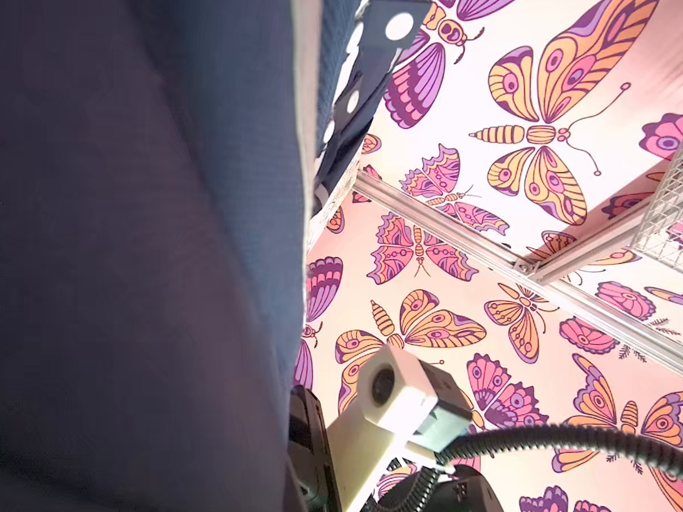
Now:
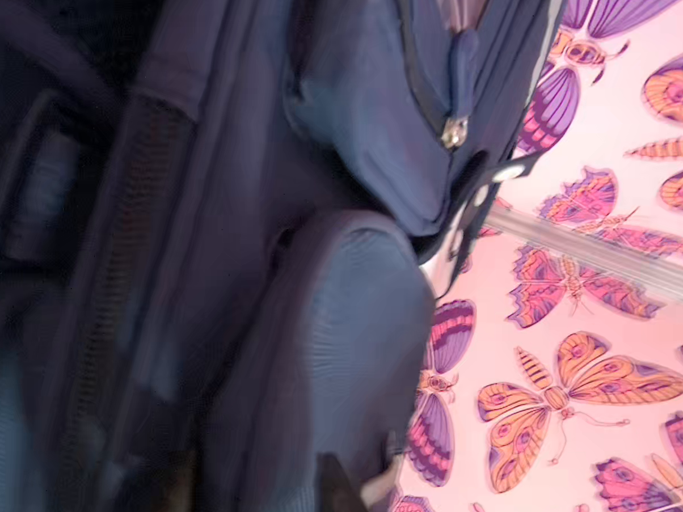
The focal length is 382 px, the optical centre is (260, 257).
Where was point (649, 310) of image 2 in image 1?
[468, 275]
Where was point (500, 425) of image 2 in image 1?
[352, 366]
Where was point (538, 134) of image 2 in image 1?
[409, 107]
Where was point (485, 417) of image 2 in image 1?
[342, 358]
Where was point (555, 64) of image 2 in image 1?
[430, 38]
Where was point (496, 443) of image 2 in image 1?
[346, 381]
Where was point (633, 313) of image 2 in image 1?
[457, 277]
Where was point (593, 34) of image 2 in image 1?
[459, 15]
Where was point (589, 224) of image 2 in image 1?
[437, 199]
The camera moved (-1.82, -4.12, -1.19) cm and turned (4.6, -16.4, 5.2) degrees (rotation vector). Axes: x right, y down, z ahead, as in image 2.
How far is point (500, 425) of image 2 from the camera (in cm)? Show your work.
Match in image 1: (352, 366)
Lens distortion: small, but non-square pixels can throw off triangulation
Depth by eye ≈ 66.7 cm
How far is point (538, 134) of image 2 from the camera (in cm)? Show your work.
Match in image 1: (409, 107)
Lens distortion: small, but non-square pixels can throw off triangulation
Depth by eye ≈ 55.1 cm
